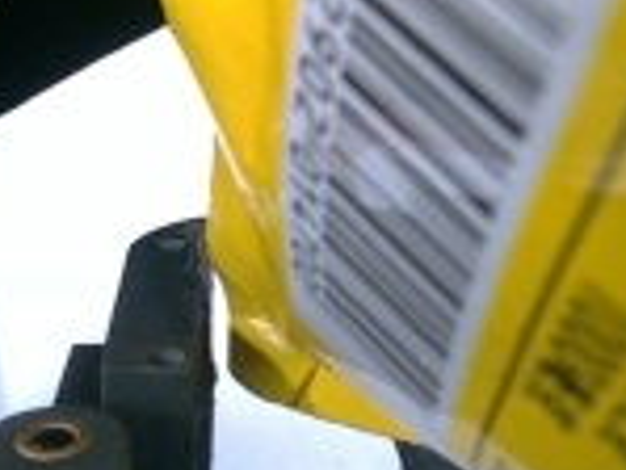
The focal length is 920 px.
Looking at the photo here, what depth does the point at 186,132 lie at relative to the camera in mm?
353

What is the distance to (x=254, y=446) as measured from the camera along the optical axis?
25.1 centimetres

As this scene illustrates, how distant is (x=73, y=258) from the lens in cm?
32.2

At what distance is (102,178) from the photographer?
34.9 centimetres

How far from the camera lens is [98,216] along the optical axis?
334 mm

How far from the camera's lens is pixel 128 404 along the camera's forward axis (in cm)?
8.0

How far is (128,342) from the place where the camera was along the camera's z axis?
0.276 ft
